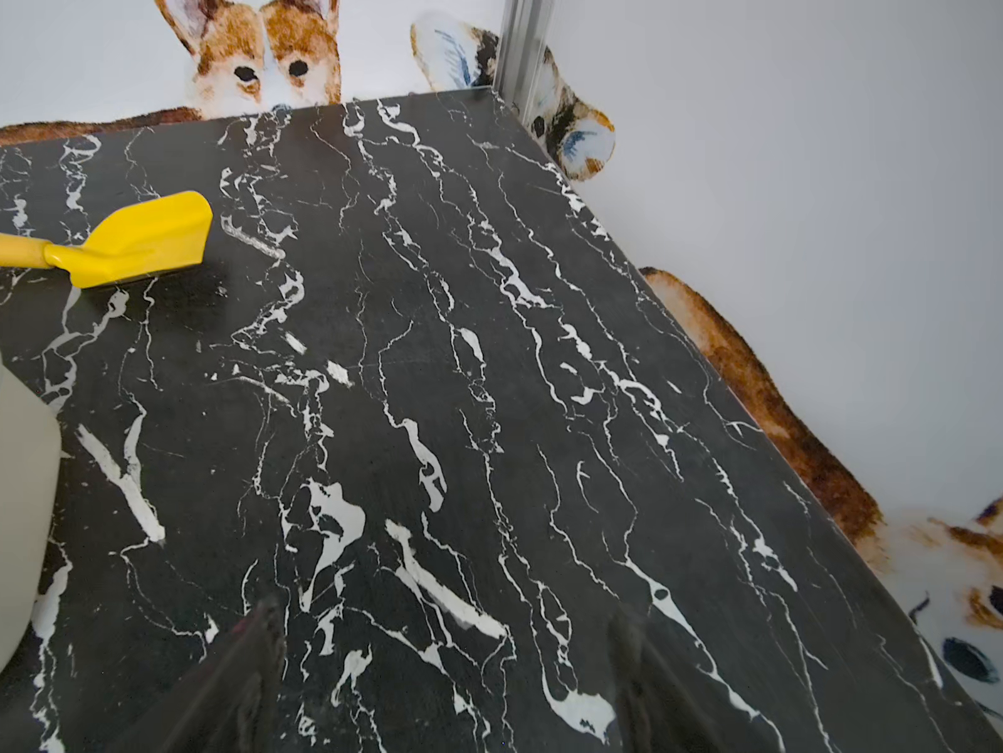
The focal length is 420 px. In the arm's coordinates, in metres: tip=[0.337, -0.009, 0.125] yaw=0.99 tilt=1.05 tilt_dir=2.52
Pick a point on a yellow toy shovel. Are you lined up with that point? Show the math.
Yellow toy shovel: pixel (130, 245)
Spot straight below the gripper: (429, 650)
Error right in the image: about -0.198 m
Error up in the image: about 0.204 m
Image right, in the arm's axes = (cos(yaw), sin(yaw)) = (cos(0.99), sin(0.99)) = (0.549, 0.836)
Image up, in the arm's axes = (-sin(yaw), cos(yaw)) = (-0.836, 0.549)
Move = error right * image right + error up * image up = -0.198 * (0.549, 0.836) + 0.204 * (-0.836, 0.549) = (-0.279, -0.054) m
Target = tip + move = (0.337, -0.009) + (-0.279, -0.054) = (0.058, -0.063) m
Distance to move = sqrt((-0.279)^2 + (-0.054)^2) = 0.284 m
Lined up (within 0.02 m)? 0.284 >= 0.02, so no
